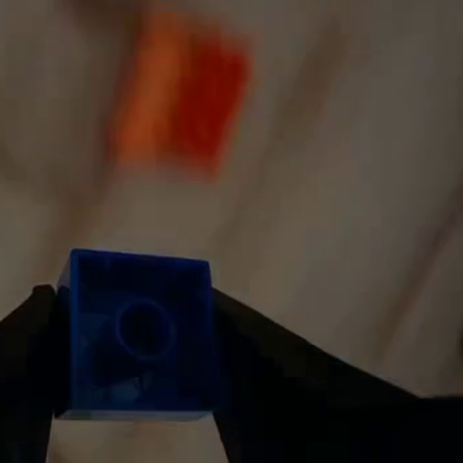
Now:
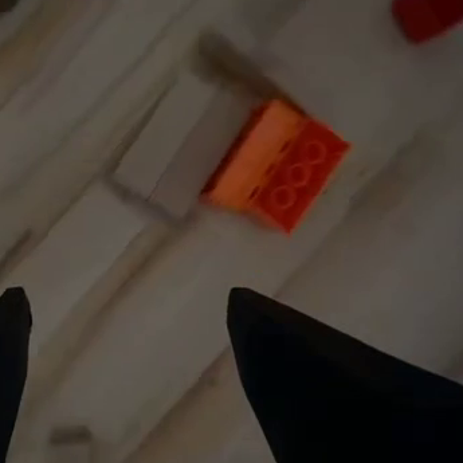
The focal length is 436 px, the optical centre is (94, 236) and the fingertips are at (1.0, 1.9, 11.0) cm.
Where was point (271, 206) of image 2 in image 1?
[185, 144]
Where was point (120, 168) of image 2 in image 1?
[2, 144]
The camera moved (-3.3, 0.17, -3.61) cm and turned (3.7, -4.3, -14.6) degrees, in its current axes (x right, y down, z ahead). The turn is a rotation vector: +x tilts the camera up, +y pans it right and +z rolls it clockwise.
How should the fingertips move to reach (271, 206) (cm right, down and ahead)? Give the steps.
In image 1: (185, 144)
Lens distortion: small
Corrected for the turn = (185, 144) rotated by (-3.7, 4.3, 14.6) degrees = (235, 201)
Disparity in x = 235 - 271 = -36 px
Pixels from centre = 235 - 94 = 141 px
Depth = (focal length * move right - pixels from centre * move ahead) / disparity = (436 * (-3.3) - 141 * (-3.61)) / (-36) = (-1438.8 - (-509.01)) / (-36) = -929.79 / (-36) = 25.8 cm
Right of the camera = (x - centre x) * depth / focal length = (271 - 94) * 25.8 / 436 = 10.5 cm
Down from the camera = (y - centre y) * depth / focal length = (206 - 236) * 25.8 / 436 = -1.8 cm
Offset = (right, down, depth) - fingertips = (10.5, -1.8, 25.8) - (1.0, 1.9, 11.0) = (9.5, -3.7, 14.8) cm
Would the fingertips close on that exact spot? no
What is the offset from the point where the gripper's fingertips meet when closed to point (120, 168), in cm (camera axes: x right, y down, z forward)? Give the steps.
In image 1: (2, 144)
Lens distortion: small
Corrected for the turn = (2, 144) rotated by (-3.7, 4.3, 14.6) degrees = (58, 158)
Disparity in x = 58 - 120 = -62 px
Pixels from centre = 58 - 94 = -36 px
Depth = (focal length * move right - pixels from centre * move ahead) / disparity = (436 * (-3.3) - (-36) * (-3.61)) / (-62) = (-1438.8 - 129.96) / (-62) = -1568.76 / (-62) = 25.3 cm
Right of the camera = (x - centre x) * depth / focal length = (120 - 94) * 25.3 / 436 = 1.5 cm
Down from the camera = (y - centre y) * depth / focal length = (168 - 236) * 25.3 / 436 = -3.9 cm
Offset = (right, down, depth) - fingertips = (1.5, -3.9, 25.3) - (1.0, 1.9, 11.0) = (0.5, -5.8, 14.3) cm
Would the fingertips close on that exact spot? no
